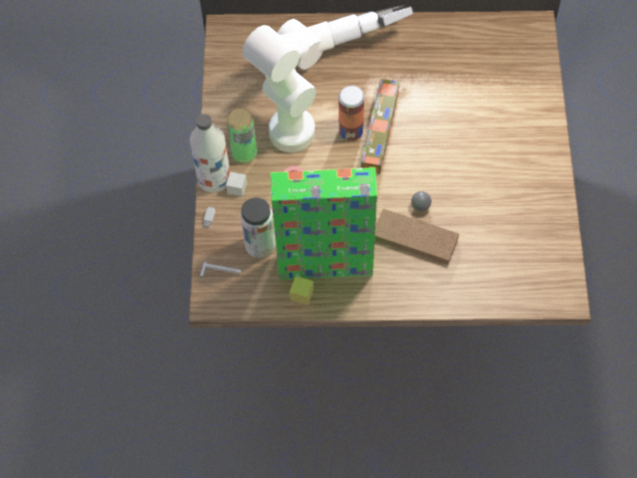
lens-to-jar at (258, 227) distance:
230 cm.
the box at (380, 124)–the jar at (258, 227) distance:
40 cm.
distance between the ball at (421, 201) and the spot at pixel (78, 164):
124 cm.
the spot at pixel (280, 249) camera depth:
227 cm.
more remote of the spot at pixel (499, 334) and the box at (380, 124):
The spot at pixel (499, 334).
